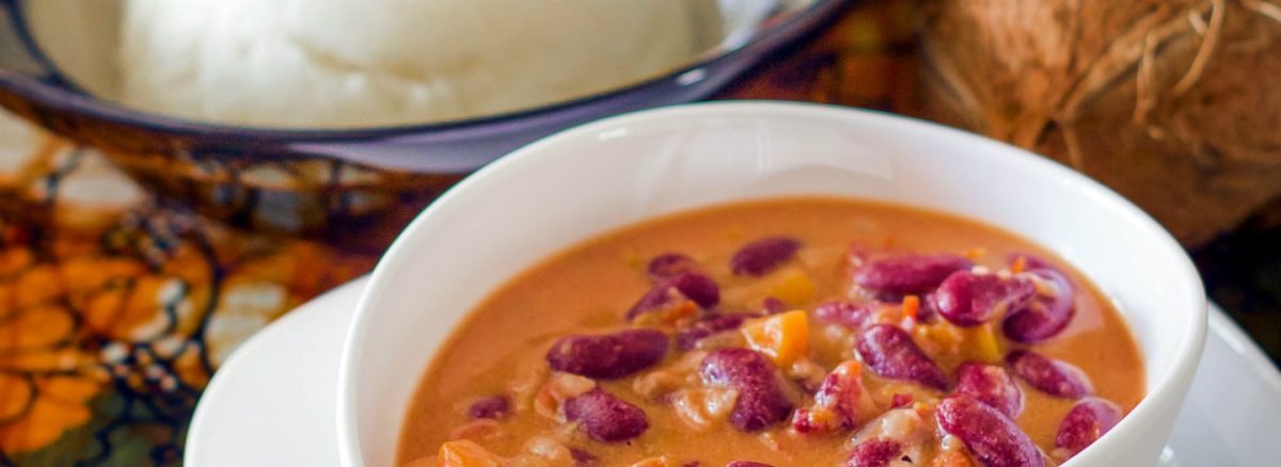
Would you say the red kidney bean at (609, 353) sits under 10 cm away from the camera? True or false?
False.
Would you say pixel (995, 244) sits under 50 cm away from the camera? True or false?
True.
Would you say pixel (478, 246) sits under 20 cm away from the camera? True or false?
False.
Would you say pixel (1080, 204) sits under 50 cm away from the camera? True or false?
True.
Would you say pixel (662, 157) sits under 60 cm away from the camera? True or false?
True.
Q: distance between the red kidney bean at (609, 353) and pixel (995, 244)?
67 mm.
